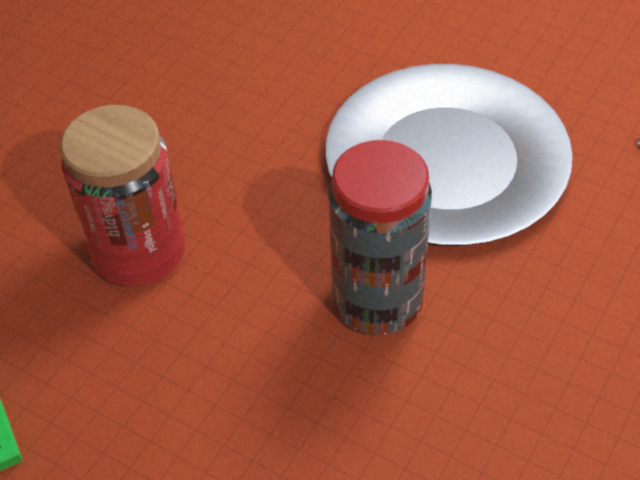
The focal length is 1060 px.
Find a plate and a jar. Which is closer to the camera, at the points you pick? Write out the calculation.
Plate: at (465, 145), depth: about 91.0 cm
Jar: at (379, 235), depth: about 69.8 cm
Depths: 69.8 < 91.0
Answer: jar
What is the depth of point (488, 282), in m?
0.83
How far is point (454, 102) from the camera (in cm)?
94.0
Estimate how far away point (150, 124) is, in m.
0.76
